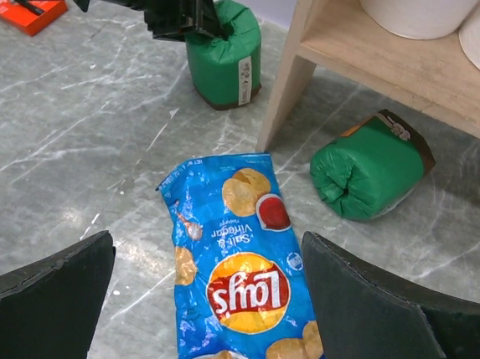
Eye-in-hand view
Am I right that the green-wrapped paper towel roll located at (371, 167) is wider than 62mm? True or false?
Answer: True.
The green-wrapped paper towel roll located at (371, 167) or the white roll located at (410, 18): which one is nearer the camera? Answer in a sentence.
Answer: The white roll is the nearer one.
